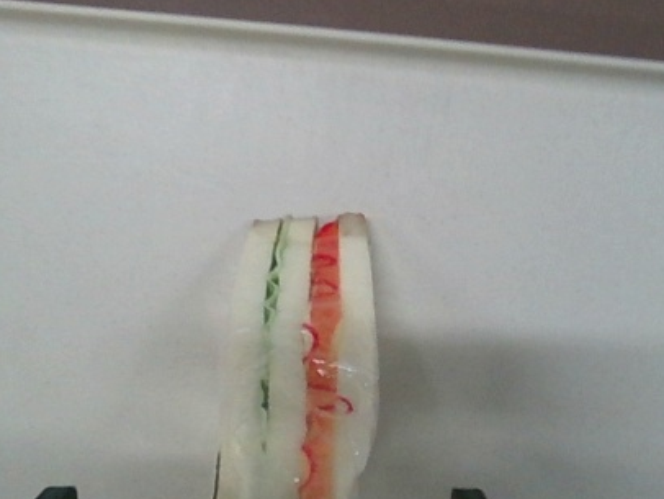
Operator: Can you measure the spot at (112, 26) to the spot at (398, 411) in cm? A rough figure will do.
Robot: Close to 20 cm.
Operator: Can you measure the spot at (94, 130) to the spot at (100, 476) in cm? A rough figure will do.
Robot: Close to 15 cm.
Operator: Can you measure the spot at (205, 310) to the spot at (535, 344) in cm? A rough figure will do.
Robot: Close to 14 cm.
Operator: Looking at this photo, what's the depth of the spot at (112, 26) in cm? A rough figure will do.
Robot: The camera is 26 cm from the spot at (112, 26).
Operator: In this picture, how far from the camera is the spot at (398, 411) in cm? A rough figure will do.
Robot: I'd estimate 27 cm.
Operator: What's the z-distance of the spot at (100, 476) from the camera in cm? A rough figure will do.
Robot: Close to 26 cm.
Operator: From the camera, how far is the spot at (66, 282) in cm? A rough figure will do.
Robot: Looks like 26 cm.
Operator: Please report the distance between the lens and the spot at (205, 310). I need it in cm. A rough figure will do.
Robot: 26 cm, roughly.
